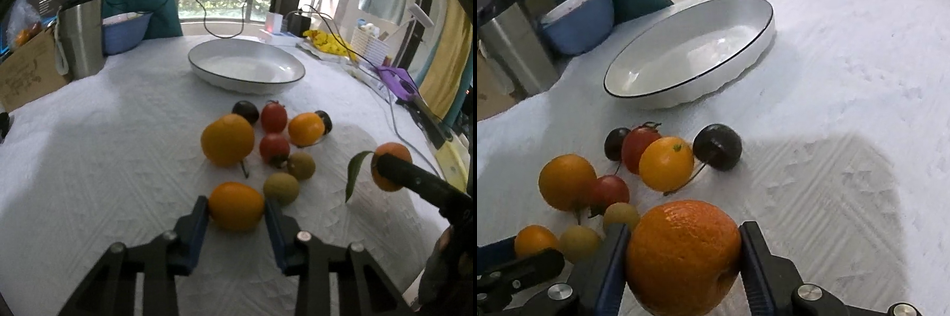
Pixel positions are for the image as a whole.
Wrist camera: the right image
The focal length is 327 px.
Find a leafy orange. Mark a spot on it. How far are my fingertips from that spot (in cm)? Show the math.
Where the fingertips would meet: at (685, 233), depth: about 12.9 cm
Leafy orange: at (682, 259), depth: about 9.3 cm
Forward = object depth - fingertip depth = 9.3 - 12.9 = -3.6 cm
Right of the fingertips: about -0.1 cm
Down from the fingertips: about -0.2 cm
Total distance = sqrt(forward^2 + right^2 + down^2) = sqrt((-3.6)^2 + (-0.1)^2 + (-0.2)^2) = 3.6 cm
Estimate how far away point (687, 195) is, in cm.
19.7
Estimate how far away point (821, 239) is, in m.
0.14
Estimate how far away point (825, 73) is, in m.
0.22
